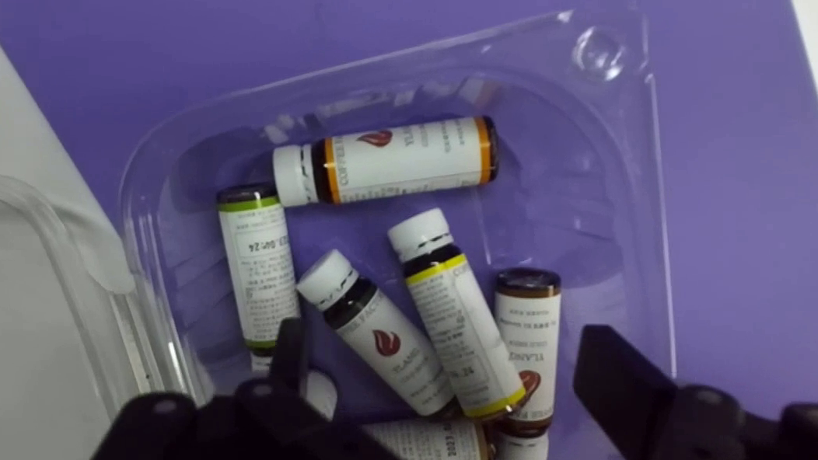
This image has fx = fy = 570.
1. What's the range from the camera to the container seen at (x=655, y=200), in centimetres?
Estimated at 22.1 centimetres.
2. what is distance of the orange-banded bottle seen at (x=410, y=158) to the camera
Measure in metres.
Its depth is about 0.193 metres.
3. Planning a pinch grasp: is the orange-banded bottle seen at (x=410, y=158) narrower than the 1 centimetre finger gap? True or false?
False.
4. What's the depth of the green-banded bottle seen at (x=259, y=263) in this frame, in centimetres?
About 21.0 centimetres.
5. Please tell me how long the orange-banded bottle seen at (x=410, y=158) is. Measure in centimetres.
It comes to about 7.7 centimetres.
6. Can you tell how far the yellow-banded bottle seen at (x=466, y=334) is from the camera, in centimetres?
The camera is 20.9 centimetres from the yellow-banded bottle seen at (x=466, y=334).
